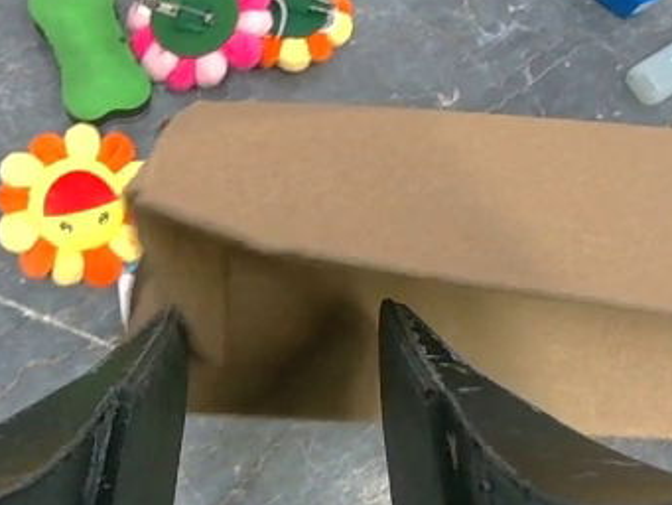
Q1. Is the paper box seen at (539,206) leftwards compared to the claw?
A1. no

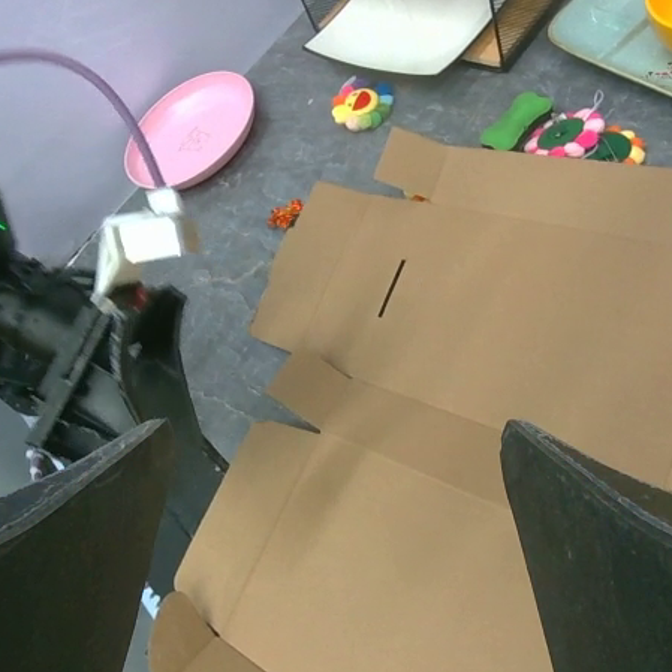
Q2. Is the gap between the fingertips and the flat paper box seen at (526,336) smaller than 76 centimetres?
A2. yes

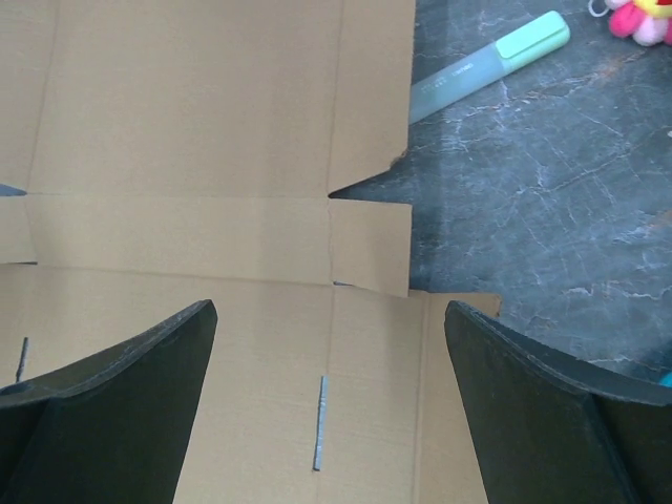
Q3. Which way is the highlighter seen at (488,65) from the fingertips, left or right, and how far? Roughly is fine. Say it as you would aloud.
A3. ten centimetres right

